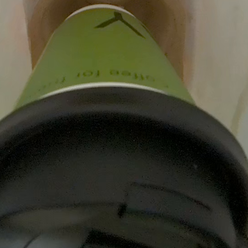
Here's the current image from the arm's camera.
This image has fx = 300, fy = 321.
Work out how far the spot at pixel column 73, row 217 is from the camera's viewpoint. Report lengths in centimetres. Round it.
7
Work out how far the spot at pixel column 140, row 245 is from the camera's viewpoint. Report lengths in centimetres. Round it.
8
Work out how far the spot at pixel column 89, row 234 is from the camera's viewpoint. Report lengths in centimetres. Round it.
8
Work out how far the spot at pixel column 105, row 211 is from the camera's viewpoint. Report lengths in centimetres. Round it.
7
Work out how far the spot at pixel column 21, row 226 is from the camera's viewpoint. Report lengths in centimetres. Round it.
8
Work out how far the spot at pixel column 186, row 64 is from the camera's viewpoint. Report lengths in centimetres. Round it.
21
